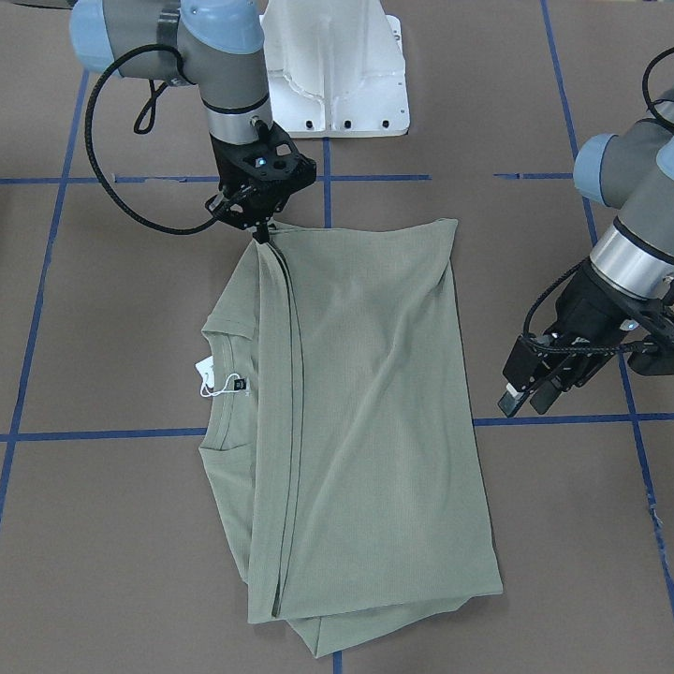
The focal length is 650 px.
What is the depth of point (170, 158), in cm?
100.6
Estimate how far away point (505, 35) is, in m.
1.143
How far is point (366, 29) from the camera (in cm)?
97.9
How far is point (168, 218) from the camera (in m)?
0.961
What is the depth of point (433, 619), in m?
0.739
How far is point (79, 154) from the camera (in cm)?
99.5
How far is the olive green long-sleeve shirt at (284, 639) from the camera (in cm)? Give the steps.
Physical size ≈ 8.2 cm
Endpoints: (251, 622), (316, 656)
Apparent size = √((316 − 251)² + (656 − 622)²) = 73 px
Distance from the camera = focal length × physical size ÷ apparent size = 650 × 8.2 ÷ 73 = 73.0 cm
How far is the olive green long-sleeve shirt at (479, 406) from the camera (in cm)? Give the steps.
Physical size ≈ 50.7 cm
Endpoints: (456, 220), (502, 592)
Apparent size = √((502 − 456)² + (592 − 220)²) = 375 px
Distance from the camera = focal length × physical size ÷ apparent size = 650 × 50.7 ÷ 375 = 87.9 cm
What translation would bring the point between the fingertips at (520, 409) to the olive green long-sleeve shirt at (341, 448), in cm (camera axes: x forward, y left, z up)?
9.3, 20.3, -5.9
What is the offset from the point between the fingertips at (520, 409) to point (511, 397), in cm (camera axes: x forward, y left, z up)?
-3.6, 1.8, 1.7
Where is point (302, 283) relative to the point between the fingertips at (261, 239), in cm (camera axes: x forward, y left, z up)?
0.3, -5.7, -6.1
